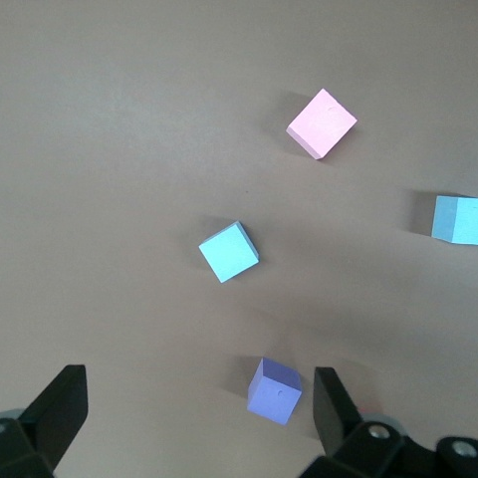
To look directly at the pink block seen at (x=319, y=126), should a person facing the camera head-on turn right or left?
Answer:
left
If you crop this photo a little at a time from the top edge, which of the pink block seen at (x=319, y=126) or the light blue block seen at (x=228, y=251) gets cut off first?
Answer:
the pink block
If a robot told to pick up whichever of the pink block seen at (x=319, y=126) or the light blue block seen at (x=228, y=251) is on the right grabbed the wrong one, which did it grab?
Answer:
the light blue block
